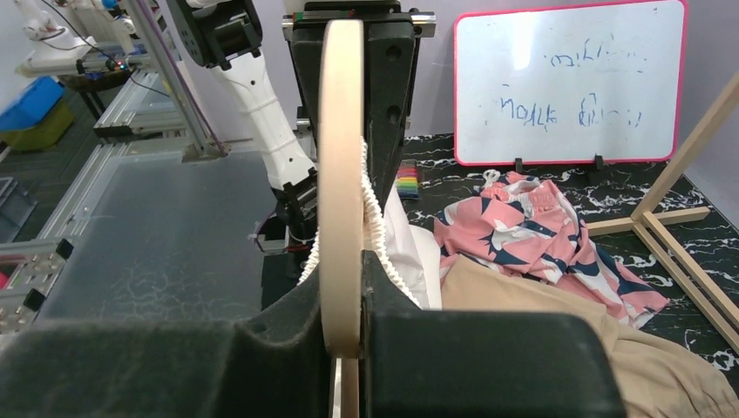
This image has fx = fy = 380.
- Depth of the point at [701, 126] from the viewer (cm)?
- 51.4 cm
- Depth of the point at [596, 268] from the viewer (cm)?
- 59.2 cm
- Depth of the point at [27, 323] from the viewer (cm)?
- 61.8 cm
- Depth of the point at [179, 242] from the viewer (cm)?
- 71.5 cm
